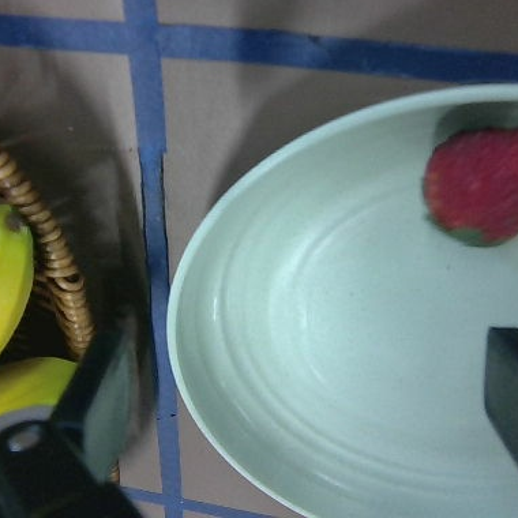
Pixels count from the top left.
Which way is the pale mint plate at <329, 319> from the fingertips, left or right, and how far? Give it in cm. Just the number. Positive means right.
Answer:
+1.1
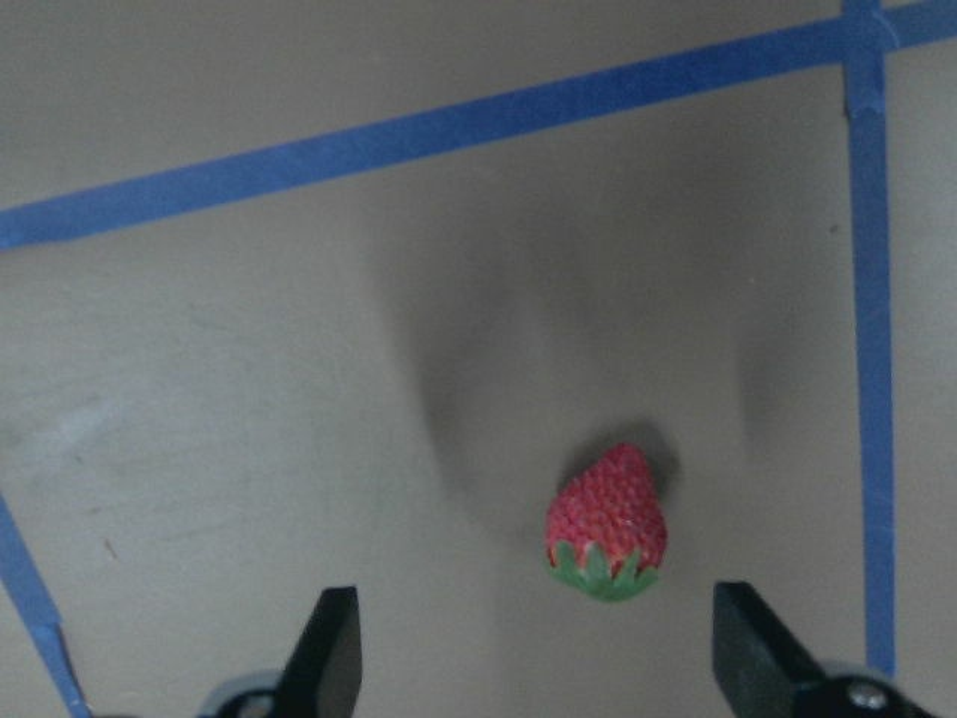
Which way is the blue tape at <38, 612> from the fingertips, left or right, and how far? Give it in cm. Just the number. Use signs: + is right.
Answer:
-13.4
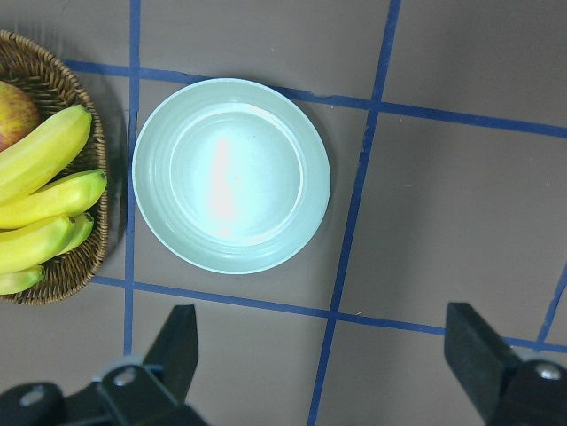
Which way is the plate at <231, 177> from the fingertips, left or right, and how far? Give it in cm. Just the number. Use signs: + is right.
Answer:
-7.8
